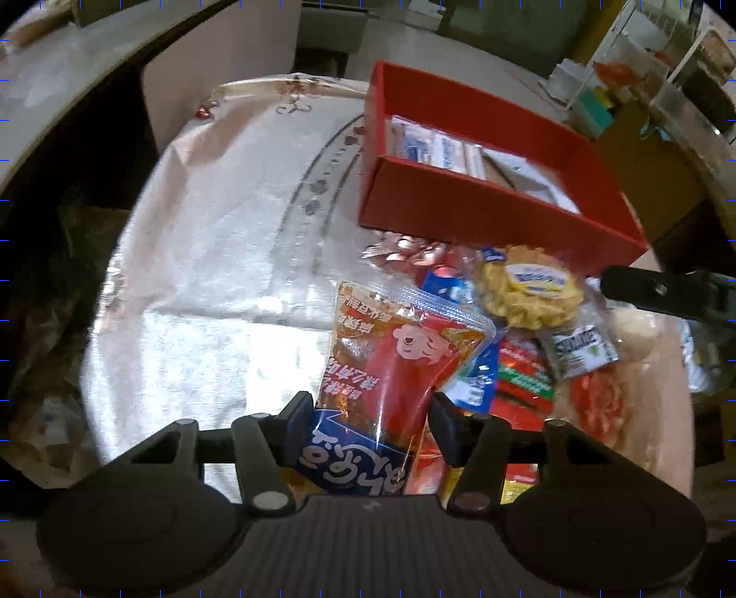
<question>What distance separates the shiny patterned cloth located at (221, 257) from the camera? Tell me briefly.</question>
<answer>I'd estimate 22.0 cm.</answer>
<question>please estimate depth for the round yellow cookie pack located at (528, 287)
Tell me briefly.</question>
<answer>About 21.2 cm.</answer>
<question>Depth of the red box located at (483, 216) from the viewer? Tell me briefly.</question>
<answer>About 23.7 cm from the camera.</answer>
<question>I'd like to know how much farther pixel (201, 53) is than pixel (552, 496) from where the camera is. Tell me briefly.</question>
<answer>Around 17.1 cm, I think.</answer>
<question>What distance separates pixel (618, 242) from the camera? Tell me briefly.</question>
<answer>Somewhere near 24.6 cm.</answer>
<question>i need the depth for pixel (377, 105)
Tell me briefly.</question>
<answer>It's roughly 22.6 cm from the lens.</answer>
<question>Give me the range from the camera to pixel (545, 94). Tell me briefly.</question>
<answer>123.3 cm.</answer>
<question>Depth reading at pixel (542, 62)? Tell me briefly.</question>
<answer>About 130.5 cm.</answer>
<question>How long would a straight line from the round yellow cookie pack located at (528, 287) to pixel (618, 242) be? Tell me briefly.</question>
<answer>roughly 13.4 cm</answer>
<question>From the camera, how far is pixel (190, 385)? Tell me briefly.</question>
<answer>That's 18.4 cm.</answer>
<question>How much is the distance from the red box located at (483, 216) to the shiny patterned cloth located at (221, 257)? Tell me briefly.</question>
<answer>approx 19.2 cm</answer>
